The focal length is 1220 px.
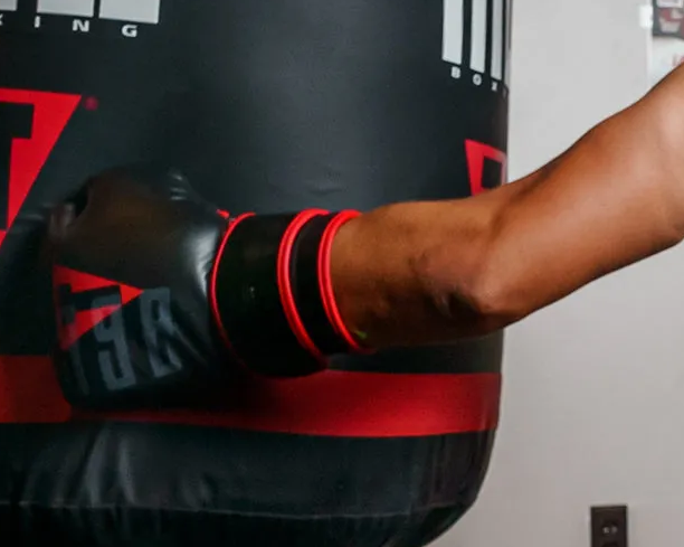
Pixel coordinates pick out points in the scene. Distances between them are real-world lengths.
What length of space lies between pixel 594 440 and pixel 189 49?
126 cm

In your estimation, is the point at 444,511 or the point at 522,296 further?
the point at 444,511

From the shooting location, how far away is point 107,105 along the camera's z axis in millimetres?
879

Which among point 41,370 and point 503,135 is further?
point 503,135

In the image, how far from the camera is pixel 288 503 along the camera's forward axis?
90 centimetres

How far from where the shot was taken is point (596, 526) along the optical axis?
1.94 meters

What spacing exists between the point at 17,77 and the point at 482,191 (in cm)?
36

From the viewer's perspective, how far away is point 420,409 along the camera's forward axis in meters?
0.96

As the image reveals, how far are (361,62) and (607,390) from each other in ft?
3.84

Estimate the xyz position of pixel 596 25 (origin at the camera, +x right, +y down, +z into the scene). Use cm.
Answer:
(41, -40, 192)

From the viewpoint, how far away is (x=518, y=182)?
0.83 m

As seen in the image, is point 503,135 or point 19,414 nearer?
point 19,414

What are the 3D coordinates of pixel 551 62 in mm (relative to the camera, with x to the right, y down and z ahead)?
(336, -339, 1917)

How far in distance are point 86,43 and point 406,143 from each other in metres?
0.24

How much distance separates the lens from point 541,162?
1950 mm

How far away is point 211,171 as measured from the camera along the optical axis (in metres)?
0.89

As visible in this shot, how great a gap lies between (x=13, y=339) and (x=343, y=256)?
0.25 meters

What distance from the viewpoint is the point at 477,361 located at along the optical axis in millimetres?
1031

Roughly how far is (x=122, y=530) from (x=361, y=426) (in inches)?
7.2

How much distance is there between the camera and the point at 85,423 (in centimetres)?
89

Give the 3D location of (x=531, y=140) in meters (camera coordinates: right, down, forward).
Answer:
(0.30, -0.21, 1.92)
